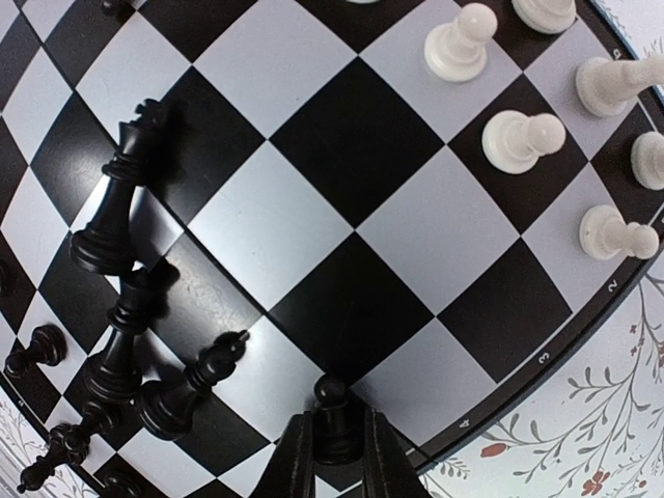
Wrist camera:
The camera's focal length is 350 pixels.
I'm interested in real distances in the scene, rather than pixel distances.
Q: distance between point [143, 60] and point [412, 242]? 9.1 centimeters
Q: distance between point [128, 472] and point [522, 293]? 16.0 centimeters
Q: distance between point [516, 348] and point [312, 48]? 9.9 centimeters
